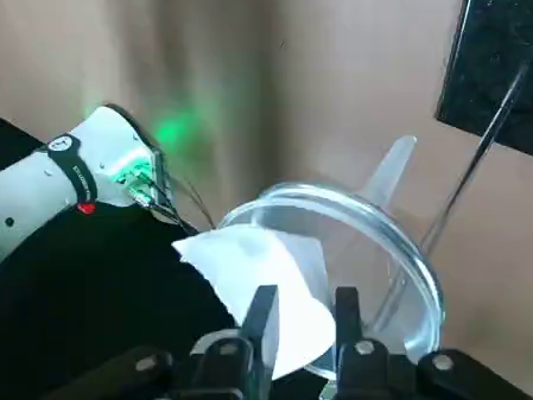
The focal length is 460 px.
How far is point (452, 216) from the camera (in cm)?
56.6
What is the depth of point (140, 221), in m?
0.958
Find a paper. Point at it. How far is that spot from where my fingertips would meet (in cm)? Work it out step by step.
Where the fingertips would meet: pixel (308, 309), depth ≈ 15.6 cm
Paper: pixel (239, 258), depth ≈ 15.2 cm
Ahead = object depth − fingertip depth = 15.2 − 15.6 = -0.4 cm
Right of the fingertips ≈ -2.3 cm
Down from the fingertips ≈ -1.8 cm
Total distance = √(ahead² + right² + down²) = √((-0.4)² + (-2.3)² + (-1.8)²) = 2.9 cm
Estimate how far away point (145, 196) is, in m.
0.889
